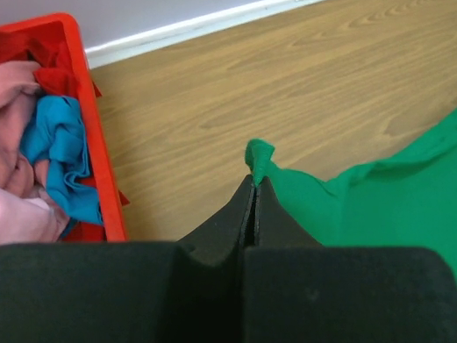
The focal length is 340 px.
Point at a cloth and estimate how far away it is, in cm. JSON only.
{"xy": [53, 138], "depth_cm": 28.7}
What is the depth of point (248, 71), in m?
0.449
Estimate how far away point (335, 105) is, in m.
0.429
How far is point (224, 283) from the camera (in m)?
0.047
